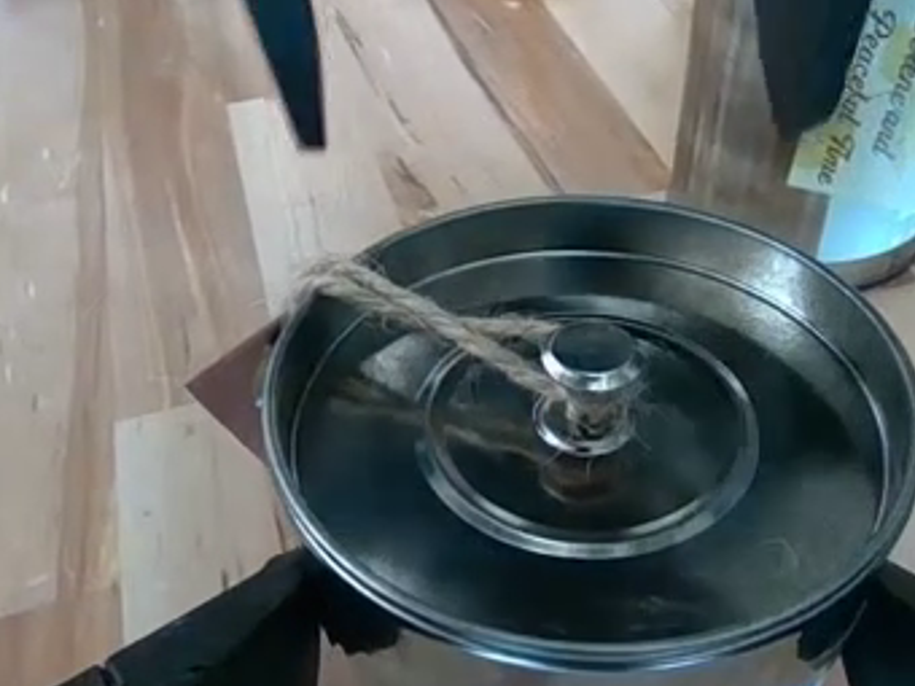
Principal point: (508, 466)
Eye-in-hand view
Position of the lid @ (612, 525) w.r.t. the fingertips, camera axes x right, y up, z backward, in centimetres.
(0.1, 1.2, 1.5)

Roughly where is the paper tag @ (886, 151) relative to the camera, in centimetres? Use x right, y up, z backward for the axes and give x, y, z.
(8.7, 7.1, -19.7)

